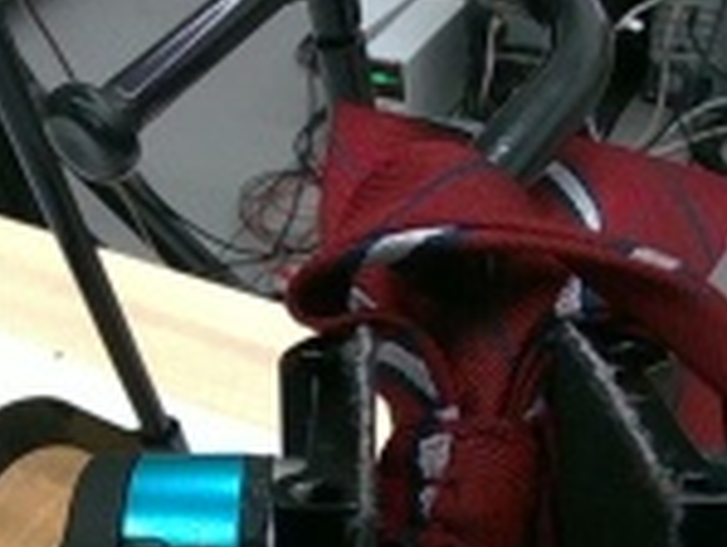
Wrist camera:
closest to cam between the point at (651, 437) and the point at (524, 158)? That would be the point at (651, 437).
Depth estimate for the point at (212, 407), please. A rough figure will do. I'd estimate 37cm.
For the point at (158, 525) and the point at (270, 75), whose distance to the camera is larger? The point at (270, 75), I'd say.
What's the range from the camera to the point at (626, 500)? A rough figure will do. It's roughly 8cm from the lens.
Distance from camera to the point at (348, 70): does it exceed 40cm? no
